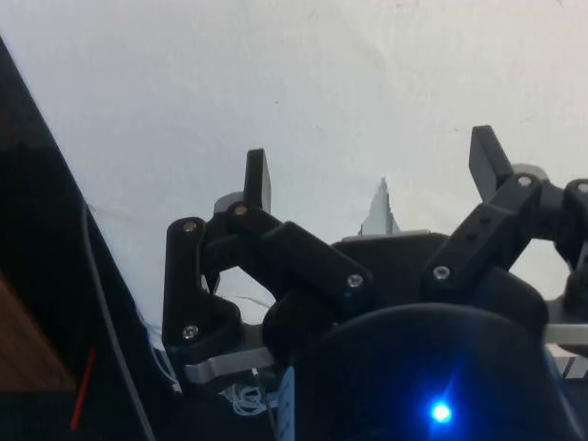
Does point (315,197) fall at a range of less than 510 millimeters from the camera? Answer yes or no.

no

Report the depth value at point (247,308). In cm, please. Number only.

89.8

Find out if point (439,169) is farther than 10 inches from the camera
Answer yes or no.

yes

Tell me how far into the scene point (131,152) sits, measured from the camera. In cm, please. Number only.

67.7

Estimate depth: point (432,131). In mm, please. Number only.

649

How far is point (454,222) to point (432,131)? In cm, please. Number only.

15.6

